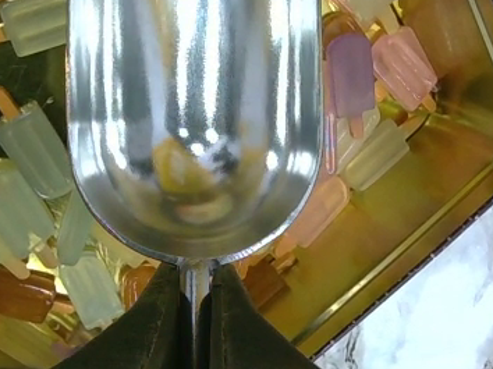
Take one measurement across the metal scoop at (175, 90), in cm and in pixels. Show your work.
True span ≈ 5.6 cm
Endpoints: (69, 92), (319, 88)
Apparent span = √((319 − 69)² + (92 − 88)²) = 250 px
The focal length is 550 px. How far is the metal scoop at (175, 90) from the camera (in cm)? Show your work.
Depth = focal length × true span / apparent span = 550 × 5.6 / 250 = 12.3 cm
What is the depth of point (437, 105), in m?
0.197
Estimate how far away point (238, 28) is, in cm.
12.2
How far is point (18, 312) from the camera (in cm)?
17.7
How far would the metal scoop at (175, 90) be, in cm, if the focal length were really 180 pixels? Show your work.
Depth = focal length × true span / apparent span = 180 × 5.6 / 250 = 4.0 cm
